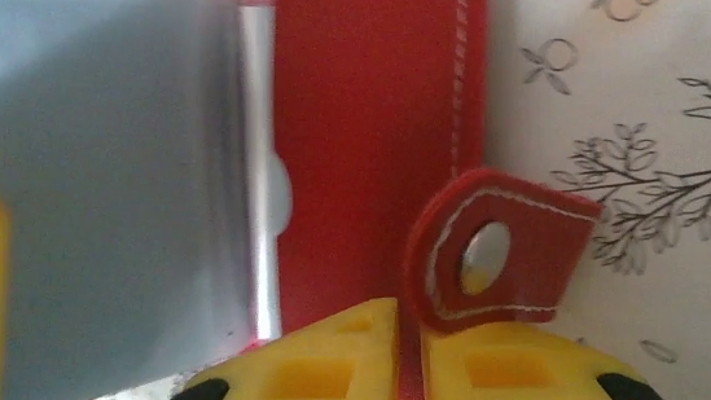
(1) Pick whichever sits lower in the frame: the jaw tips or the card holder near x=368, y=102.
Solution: the jaw tips
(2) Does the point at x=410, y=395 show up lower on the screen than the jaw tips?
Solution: yes
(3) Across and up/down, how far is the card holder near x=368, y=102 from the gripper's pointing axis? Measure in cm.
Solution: 0.8 left; 3.1 up
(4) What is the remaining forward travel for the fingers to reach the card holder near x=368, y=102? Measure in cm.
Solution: 3.0
